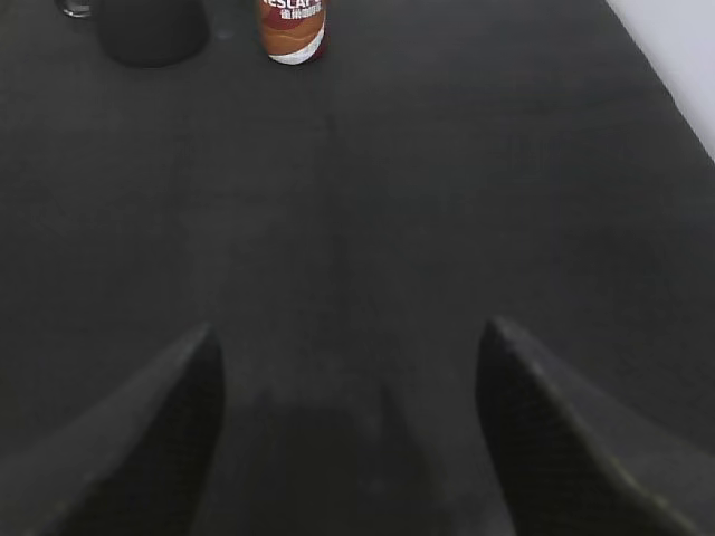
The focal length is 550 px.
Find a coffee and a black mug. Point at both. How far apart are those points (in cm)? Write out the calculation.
Coffee: pixel (293, 29), depth ≈ 34.5 cm
Black mug: pixel (151, 29), depth ≈ 34.4 cm
Offset in the image plane ≈ 8.8 cm
Depth offset = 34.5 - 34.4 = 0.1 cm
Distance = √(offset in the image plane² + depth offset²) = √(8.8² + 0.1²) = 8.8 cm
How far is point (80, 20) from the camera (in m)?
0.40
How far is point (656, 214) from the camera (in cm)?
29.8
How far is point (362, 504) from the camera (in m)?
0.21
